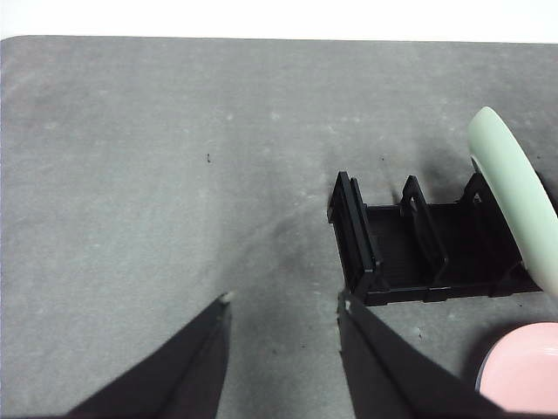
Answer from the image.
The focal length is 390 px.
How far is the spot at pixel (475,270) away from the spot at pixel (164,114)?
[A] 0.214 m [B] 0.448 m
[B]
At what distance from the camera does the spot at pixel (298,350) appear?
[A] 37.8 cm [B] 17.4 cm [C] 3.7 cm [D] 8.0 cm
[A]
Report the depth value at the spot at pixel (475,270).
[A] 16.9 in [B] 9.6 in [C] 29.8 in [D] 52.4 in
[A]
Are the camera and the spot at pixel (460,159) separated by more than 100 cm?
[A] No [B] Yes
[A]
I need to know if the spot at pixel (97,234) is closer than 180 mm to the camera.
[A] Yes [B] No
[B]
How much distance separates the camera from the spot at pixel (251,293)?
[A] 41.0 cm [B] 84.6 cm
[A]
